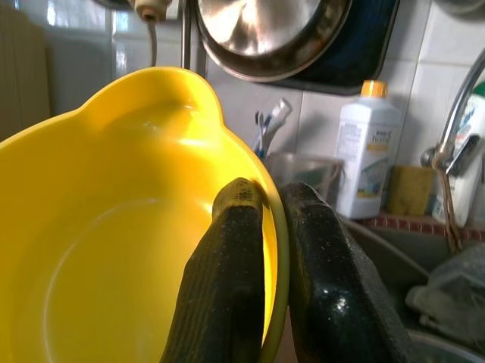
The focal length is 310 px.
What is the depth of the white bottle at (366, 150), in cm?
50.0
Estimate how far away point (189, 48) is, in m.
0.547
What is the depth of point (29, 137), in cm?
11.7
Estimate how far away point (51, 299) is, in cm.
12.8
